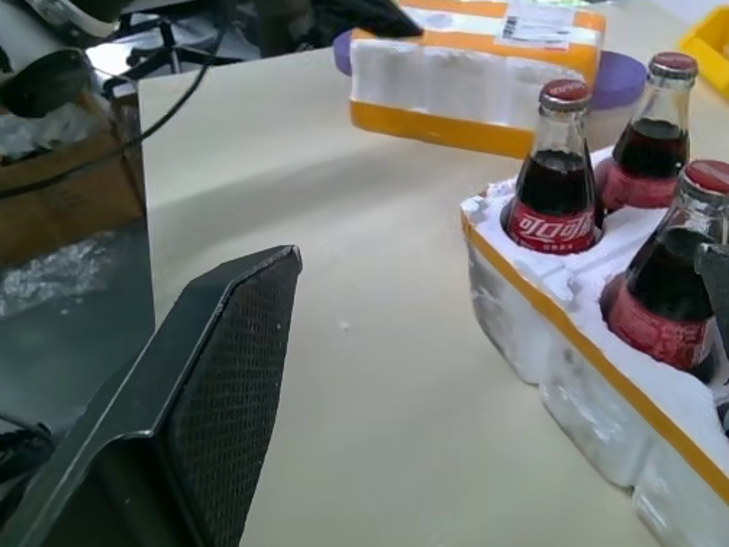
> Tell me if the cola bottle @ <651, 150> would slide into a 7 cm opening without touching the sides.
yes
> Length of the cola bottle @ <651, 150>? (in cm) Roughly is fine.
Around 9 cm long.
